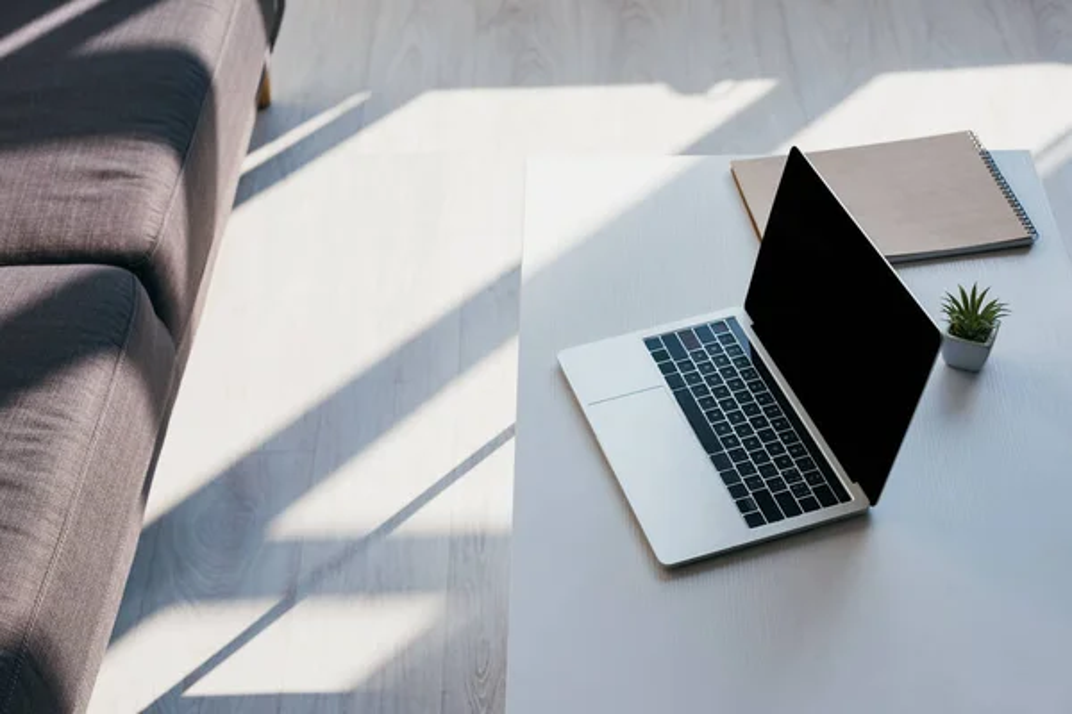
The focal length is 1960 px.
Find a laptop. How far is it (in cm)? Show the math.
Location: (763, 388)
Edges: (638, 520), (888, 263)
Size in the image = √((888 − 638)² + (520 − 263)²) = 359 px
Real size ≈ 35.0 cm
Distance from the camera = focal length × real size ÷ size in the image = 1960 × 35.0 ÷ 359 = 191.1 cm
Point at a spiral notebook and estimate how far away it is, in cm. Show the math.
Location: (910, 197)
Edges: (731, 168), (1028, 218)
Size in the image = √((1028 − 731)² + (218 − 168)²) = 301 px
Real size ≈ 33.1 cm
Distance from the camera = focal length × real size ÷ size in the image = 1960 × 33.1 ÷ 301 = 215.5 cm
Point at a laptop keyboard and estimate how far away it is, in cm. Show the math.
Location: (745, 423)
Edges: (679, 331), (808, 511)
Size in the image = √((808 − 679)² + (511 − 331)²) = 221 px
Real size ≈ 22.0 cm
Distance from the camera = focal length × real size ÷ size in the image = 1960 × 22.0 ÷ 221 = 195.1 cm
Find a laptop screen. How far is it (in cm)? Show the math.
Location: (838, 327)
Edges: (788, 159), (881, 491)
Size in the image = √((881 − 788)² + (491 − 159)²) = 345 px
Real size ≈ 33.0 cm
Distance from the camera = focal length × real size ÷ size in the image = 1960 × 33.0 ÷ 345 = 187.5 cm
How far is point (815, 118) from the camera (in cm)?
307.4
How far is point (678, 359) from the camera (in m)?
2.007
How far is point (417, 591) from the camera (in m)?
2.441
